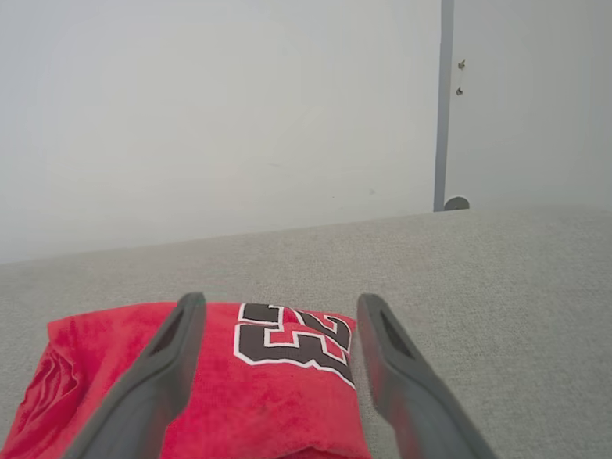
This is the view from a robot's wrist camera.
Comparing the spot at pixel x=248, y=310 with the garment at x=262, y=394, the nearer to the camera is the garment at x=262, y=394.
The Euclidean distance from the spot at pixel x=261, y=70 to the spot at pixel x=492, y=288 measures forty-three centimetres.
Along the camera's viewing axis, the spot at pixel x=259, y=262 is forty centimetres out.
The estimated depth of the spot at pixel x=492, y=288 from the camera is thirty-three centimetres.
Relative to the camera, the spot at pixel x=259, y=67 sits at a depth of fifty-six centimetres.
